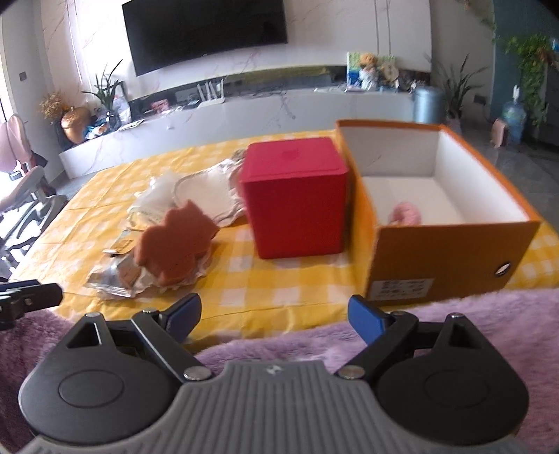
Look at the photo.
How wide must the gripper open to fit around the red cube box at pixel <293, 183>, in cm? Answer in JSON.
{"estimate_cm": 11.0}
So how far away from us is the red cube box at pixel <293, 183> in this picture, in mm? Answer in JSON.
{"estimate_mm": 268}
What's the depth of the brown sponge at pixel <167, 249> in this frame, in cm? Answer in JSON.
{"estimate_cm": 29.1}
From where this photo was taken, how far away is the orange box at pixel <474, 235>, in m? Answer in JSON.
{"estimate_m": 0.188}
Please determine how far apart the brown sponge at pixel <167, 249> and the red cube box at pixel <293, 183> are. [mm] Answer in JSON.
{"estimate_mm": 164}
